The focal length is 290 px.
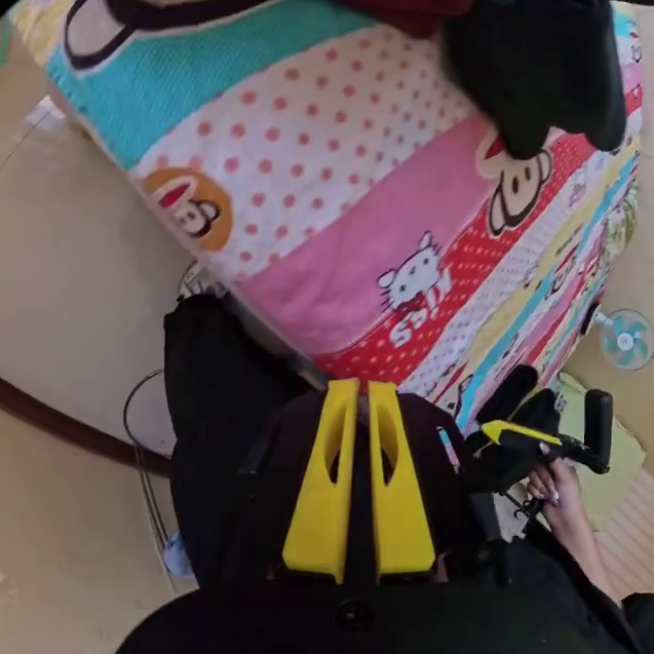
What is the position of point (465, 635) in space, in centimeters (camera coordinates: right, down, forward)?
(2.4, 5.5, 2.7)

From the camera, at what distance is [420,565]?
0.156 feet

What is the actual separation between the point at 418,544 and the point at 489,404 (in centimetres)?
83.0

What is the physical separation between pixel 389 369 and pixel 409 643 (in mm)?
310

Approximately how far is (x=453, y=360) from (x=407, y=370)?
136mm

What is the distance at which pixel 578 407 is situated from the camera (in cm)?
177.4

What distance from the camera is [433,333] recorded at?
0.364m

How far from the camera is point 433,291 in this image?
1.053ft

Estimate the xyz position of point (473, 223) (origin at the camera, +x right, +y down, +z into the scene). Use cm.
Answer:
(16.3, -12.8, 30.1)

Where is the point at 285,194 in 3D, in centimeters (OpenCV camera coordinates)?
(-2.8, -8.6, 18.1)

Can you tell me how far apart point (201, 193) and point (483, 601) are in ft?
0.679

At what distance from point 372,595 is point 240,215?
191 mm

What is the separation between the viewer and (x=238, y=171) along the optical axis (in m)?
0.159

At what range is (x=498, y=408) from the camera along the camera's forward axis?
71.1 centimetres

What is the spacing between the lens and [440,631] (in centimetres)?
2.9

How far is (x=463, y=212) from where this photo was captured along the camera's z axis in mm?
281

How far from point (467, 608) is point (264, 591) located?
4.2 centimetres

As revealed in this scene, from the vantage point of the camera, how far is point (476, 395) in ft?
2.115
